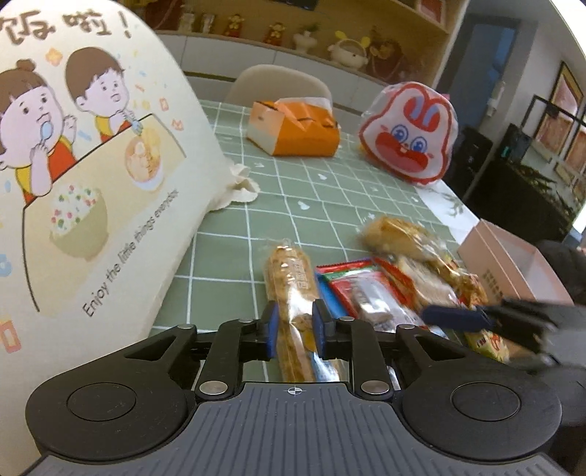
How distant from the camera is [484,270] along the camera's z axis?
30.6cm

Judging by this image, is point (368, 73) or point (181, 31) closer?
point (181, 31)

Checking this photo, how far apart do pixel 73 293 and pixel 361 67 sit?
1568mm

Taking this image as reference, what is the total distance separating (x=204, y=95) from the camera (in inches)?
41.88

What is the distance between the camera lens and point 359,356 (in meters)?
0.07

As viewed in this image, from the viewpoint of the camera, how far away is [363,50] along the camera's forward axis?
116.6cm

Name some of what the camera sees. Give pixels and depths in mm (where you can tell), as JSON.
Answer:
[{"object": "long biscuit packet", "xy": [291, 289]}, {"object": "bench", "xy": [322, 205], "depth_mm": 343}]

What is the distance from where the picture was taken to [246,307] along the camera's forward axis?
19.4 centimetres

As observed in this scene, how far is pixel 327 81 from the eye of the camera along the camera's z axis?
44.28 inches

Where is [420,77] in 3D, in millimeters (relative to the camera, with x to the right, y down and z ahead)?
(702, -914, 1191)

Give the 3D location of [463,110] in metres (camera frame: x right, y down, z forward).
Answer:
(1.720, -1.340, 2.136)

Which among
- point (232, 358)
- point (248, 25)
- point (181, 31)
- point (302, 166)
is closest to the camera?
point (232, 358)

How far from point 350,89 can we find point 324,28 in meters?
0.41

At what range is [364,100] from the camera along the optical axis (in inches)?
47.27

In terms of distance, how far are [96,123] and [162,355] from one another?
0.13 metres

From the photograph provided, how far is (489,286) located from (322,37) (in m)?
1.42

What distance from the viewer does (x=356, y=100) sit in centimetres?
119.8

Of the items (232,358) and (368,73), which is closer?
(232,358)
